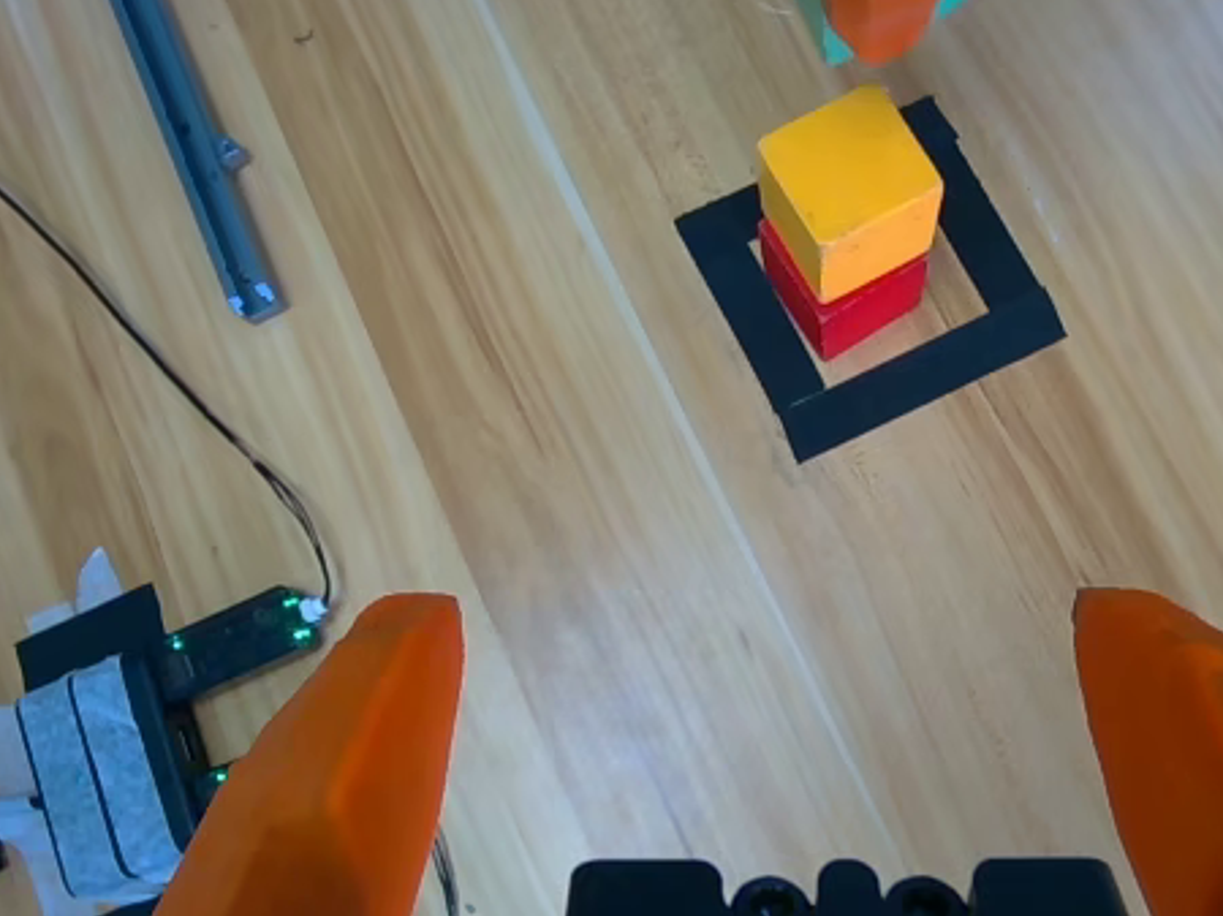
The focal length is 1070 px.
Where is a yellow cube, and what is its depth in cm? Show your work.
Location: (852, 191)
Opposite edges: (809, 116), (893, 271)
Size in pixels = √((893 − 809)² + (271 − 116)²) = 176 px
Actual size ≈ 5.2 cm
Distance from the camera = focal length × actual size ÷ size in pixels = 1070 × 5.2 ÷ 176 = 31.6 cm
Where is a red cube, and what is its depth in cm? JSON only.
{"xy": [846, 322], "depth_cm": 34.7}
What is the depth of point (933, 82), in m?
0.383
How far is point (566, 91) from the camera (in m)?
0.396
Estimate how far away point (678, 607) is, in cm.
36.4
